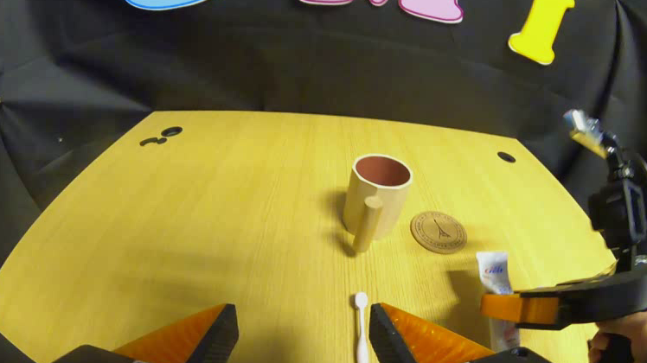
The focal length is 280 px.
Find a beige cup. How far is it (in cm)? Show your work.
Position in the image: (380, 173)
Endpoints: (348, 189), (403, 202)
Size in pixels = sqrt((403 - 348)**2 + (202 - 189)**2) = 57 px
True size ~ 7.1 cm
Distance from the camera = focal length * true size / size in pixels = 280 * 7.1 / 57 = 34.9 cm
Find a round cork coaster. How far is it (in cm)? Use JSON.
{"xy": [437, 229], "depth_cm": 38.2}
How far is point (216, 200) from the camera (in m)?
0.420
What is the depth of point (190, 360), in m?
0.082
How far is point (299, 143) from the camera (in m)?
0.575
